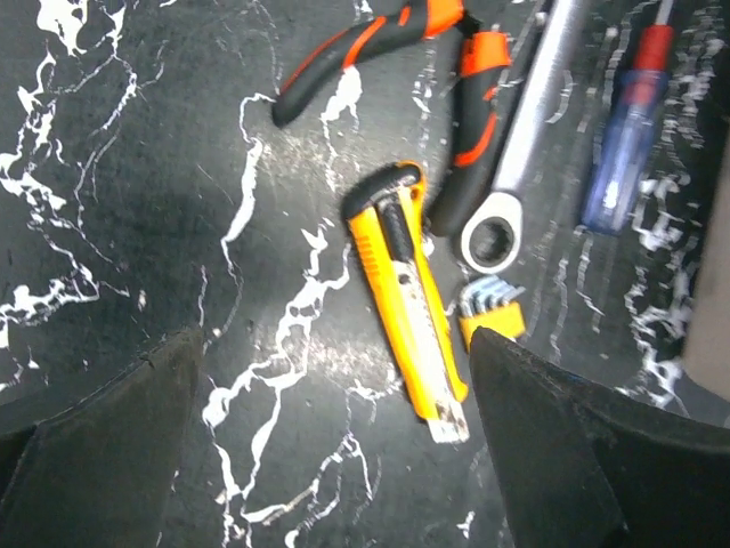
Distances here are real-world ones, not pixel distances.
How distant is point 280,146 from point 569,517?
0.19 meters

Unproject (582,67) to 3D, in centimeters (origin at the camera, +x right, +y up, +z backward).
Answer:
(11.1, 10.5, -25.7)

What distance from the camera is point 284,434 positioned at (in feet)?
0.82

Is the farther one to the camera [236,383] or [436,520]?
[436,520]

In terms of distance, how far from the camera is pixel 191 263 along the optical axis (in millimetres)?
225

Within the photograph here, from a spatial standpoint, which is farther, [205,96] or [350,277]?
[350,277]

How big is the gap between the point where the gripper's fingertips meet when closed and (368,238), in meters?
0.09

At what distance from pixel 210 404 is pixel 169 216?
9.3cm

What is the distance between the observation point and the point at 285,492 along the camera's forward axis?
25.4cm

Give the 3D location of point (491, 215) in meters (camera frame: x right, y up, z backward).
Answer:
(0.062, 0.029, -0.246)

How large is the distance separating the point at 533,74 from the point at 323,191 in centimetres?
11.9

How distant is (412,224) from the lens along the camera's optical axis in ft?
0.75

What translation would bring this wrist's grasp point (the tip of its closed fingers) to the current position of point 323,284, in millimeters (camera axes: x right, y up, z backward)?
(-11, 14, -93)

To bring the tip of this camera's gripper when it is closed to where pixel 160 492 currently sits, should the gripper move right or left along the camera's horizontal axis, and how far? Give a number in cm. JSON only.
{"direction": "left", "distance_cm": 4.0}

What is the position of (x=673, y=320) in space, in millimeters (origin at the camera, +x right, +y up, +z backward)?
(181, -27, -296)

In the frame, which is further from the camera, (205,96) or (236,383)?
(236,383)

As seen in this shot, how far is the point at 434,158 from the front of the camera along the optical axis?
0.24 metres

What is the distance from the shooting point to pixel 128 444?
0.10 metres

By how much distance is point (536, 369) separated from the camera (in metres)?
0.11

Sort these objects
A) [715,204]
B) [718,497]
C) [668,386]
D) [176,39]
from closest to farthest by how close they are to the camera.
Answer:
[718,497], [176,39], [715,204], [668,386]

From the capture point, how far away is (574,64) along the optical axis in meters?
0.26

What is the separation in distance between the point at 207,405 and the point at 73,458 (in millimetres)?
166

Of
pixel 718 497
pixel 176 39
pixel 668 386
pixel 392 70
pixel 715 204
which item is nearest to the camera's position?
pixel 718 497

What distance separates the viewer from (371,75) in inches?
9.11

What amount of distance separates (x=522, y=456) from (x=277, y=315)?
0.501ft

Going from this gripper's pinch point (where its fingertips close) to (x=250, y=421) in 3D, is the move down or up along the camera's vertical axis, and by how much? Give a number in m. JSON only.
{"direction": "down", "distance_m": 0.055}

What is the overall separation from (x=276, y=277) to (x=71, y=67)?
0.410ft
